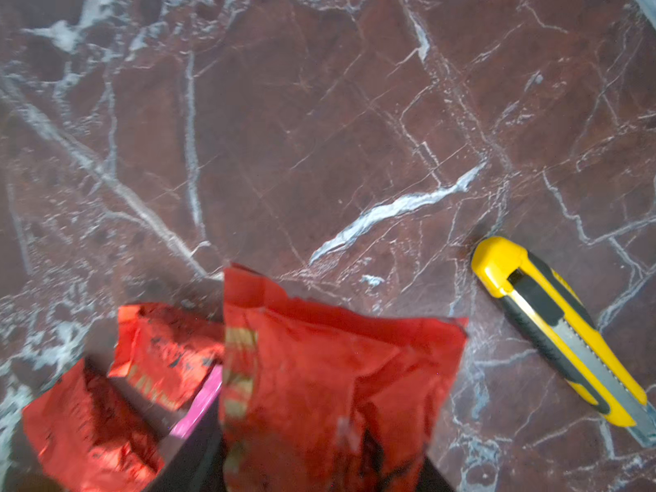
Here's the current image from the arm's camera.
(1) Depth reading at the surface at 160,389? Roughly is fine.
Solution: 0.17m.
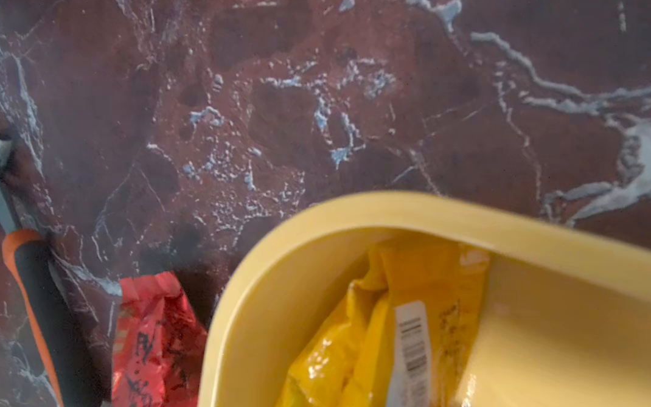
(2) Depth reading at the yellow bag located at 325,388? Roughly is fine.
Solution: 0.09m.
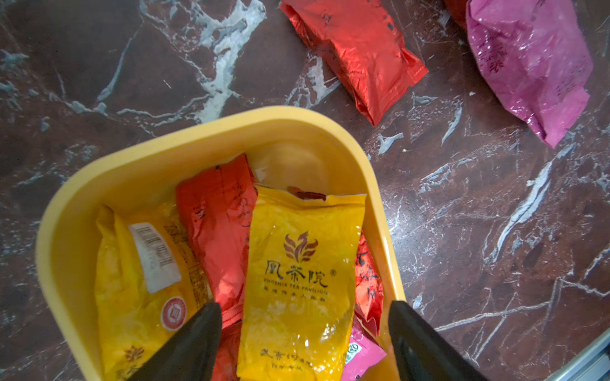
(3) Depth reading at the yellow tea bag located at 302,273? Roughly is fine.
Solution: 0.10m.
